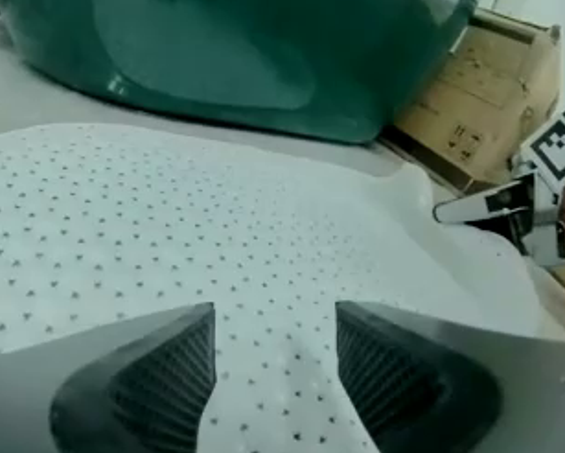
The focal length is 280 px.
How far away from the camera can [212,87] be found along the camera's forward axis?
38.5 centimetres

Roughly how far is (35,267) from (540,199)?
1.376ft

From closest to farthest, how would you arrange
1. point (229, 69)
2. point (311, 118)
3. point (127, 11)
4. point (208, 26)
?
point (127, 11)
point (208, 26)
point (229, 69)
point (311, 118)

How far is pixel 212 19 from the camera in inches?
11.72

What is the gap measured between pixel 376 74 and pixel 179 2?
42.7 centimetres

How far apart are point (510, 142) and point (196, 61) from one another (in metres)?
0.92

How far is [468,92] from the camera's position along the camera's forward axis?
0.70 m

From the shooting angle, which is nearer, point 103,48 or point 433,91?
point 103,48

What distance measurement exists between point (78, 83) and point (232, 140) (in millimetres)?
249

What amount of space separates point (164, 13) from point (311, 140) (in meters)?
0.39

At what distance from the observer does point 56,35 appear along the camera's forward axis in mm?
249

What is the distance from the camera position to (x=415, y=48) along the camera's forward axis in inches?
19.47

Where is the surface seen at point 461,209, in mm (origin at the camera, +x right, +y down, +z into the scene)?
(206, -13, 295)

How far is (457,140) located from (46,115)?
0.98 meters

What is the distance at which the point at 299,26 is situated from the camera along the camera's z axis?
0.36 metres

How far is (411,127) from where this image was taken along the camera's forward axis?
2.882ft

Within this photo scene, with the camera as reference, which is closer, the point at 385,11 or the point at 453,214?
the point at 453,214

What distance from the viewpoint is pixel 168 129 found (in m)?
0.36

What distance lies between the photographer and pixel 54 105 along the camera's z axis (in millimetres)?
275

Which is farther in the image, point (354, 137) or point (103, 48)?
point (354, 137)

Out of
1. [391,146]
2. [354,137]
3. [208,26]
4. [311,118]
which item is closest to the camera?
[208,26]

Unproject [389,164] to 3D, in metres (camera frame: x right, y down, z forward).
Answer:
(0.288, -0.158, 0.710)

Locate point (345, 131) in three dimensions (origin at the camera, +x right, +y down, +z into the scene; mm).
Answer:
(152, -223, 631)
